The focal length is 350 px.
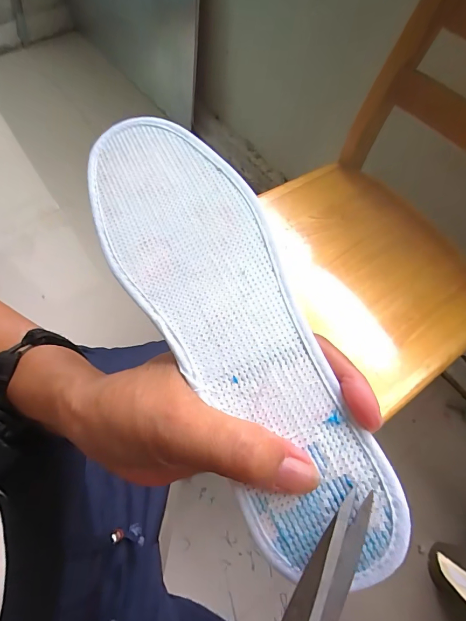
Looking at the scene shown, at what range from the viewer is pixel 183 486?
0.820 metres

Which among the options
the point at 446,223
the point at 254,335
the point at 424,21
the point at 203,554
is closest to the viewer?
the point at 254,335

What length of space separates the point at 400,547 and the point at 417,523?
0.874 m

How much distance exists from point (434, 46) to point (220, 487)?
91.7 centimetres

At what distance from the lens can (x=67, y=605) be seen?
21.7cm

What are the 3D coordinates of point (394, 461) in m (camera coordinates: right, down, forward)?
(0.399, 0.375, 0.874)

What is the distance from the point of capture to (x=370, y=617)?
77.7 cm

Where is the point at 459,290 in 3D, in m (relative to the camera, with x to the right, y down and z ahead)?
(0.388, -0.034, 0.603)

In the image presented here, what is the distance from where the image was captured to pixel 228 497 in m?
0.788

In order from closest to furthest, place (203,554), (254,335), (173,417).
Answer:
1. (173,417)
2. (254,335)
3. (203,554)

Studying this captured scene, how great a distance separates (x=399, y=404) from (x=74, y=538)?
436 mm

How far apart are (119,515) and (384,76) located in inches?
29.72

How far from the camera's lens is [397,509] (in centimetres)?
13.2

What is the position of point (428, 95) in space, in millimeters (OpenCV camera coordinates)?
(332, -366, 593)

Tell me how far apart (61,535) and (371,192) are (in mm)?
725

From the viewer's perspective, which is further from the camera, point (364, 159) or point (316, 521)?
point (364, 159)

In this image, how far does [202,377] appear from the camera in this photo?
0.152m

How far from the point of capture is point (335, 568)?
127 millimetres

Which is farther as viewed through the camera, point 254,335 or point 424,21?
point 424,21

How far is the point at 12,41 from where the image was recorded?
1480mm

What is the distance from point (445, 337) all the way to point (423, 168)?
1.096ft

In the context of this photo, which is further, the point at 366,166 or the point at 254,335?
the point at 366,166

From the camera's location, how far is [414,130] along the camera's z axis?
0.642 metres
